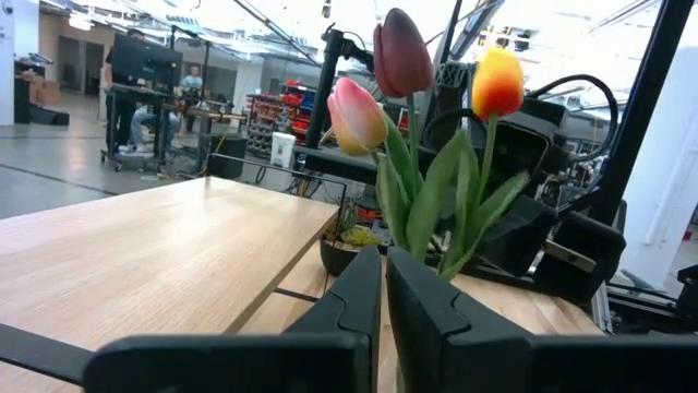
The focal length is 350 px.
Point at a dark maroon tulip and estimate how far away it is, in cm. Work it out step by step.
Location: (400, 55)
Edge pixels: (374, 60), (425, 43)
Size in the image = √((425 − 374)² + (60 − 43)²) = 54 px
Actual size ≈ 2.8 cm
Depth = focal length × actual size / size in the image = 350 × 2.8 / 54 = 18.1 cm
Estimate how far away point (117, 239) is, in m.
0.25
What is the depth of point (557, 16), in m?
3.69
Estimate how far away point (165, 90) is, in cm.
354.8
